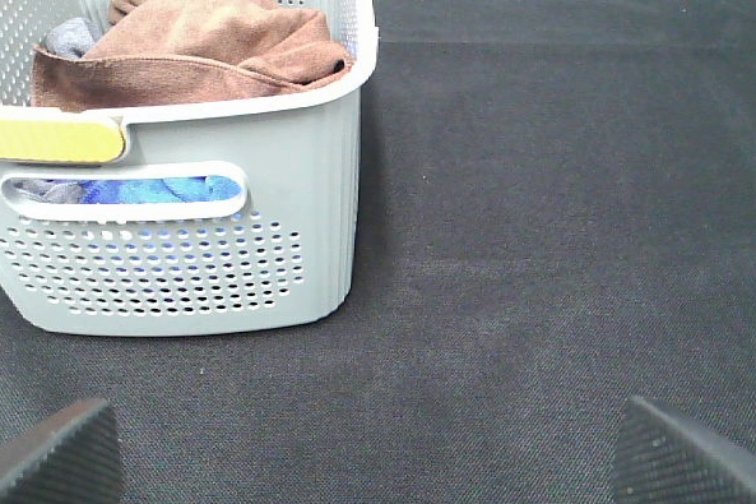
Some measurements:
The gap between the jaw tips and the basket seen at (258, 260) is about 26 centimetres.
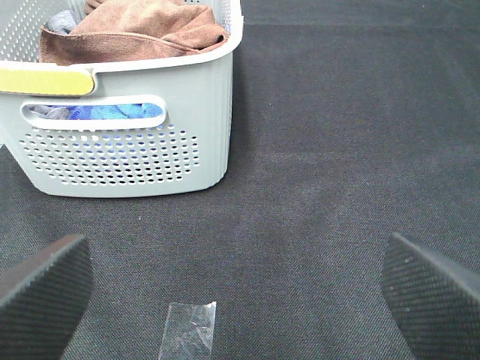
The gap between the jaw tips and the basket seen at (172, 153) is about 26 centimetres.
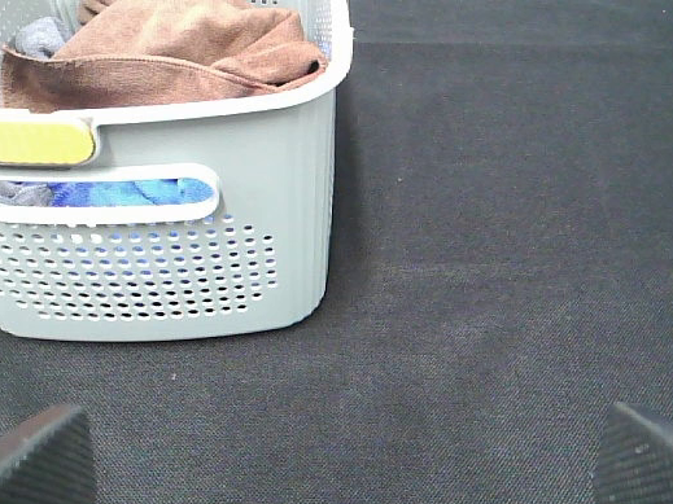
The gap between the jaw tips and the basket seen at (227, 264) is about 26 centimetres.
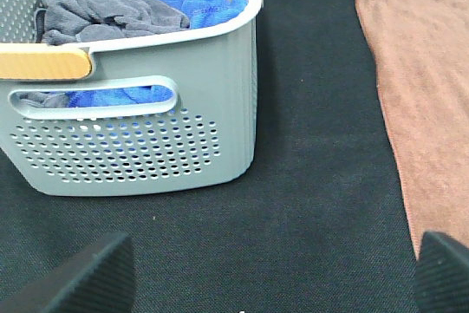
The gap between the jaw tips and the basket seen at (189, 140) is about 27 centimetres.
